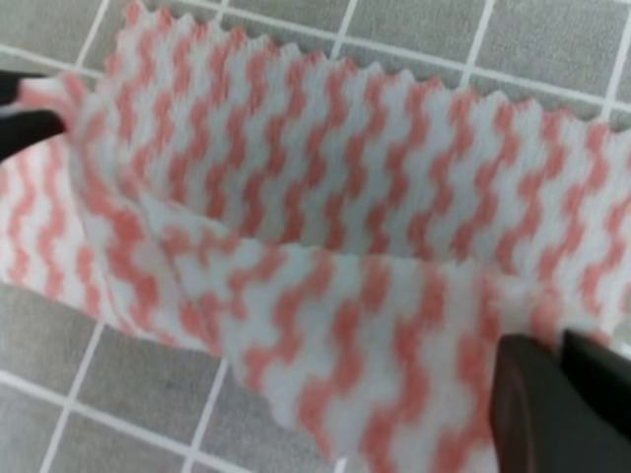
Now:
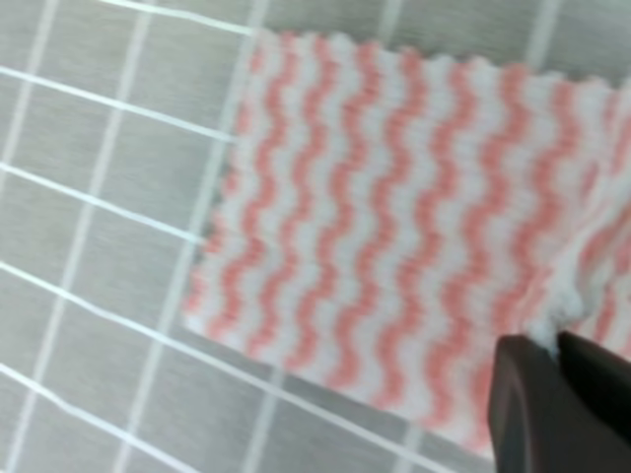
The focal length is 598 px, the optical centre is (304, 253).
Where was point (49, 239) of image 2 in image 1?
out of view
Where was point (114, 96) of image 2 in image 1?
out of view
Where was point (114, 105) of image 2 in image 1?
out of view
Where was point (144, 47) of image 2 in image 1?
out of view
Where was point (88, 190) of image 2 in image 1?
out of view
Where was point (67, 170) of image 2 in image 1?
out of view
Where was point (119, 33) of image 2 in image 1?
out of view
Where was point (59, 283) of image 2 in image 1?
out of view
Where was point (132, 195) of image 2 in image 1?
out of view
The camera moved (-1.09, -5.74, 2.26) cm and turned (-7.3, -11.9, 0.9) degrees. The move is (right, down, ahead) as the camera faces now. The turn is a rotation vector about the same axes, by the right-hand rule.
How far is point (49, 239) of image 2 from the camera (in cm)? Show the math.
Same point in image 1: out of view, so can't triangulate
Depth by eye ≈ 24.2 cm
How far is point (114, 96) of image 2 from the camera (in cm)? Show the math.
Same point in image 1: out of view, so can't triangulate
Depth by eye ≈ 23.5 cm
